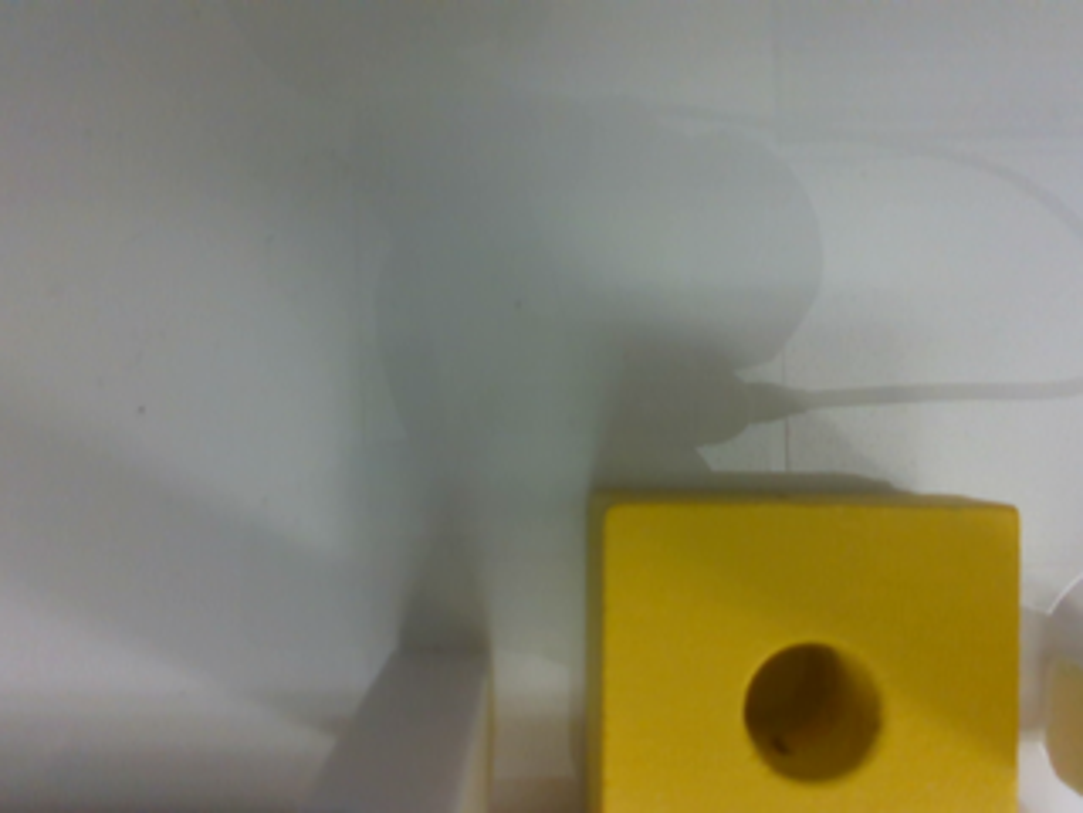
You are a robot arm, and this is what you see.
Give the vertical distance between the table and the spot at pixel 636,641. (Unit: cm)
about 2.9 cm

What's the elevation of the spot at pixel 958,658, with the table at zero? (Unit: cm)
about 3.0 cm

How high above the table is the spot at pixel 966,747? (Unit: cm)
about 3.0 cm

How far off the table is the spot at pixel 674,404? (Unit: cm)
about 0.0 cm

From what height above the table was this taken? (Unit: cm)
about 15.2 cm

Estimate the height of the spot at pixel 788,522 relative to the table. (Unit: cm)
about 2.9 cm

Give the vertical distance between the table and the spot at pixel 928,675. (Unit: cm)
about 3.0 cm

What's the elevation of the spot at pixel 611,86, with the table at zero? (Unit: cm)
about 0.0 cm

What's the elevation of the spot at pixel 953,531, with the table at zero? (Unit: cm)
about 3.0 cm

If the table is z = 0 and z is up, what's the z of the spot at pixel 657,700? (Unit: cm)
about 2.9 cm

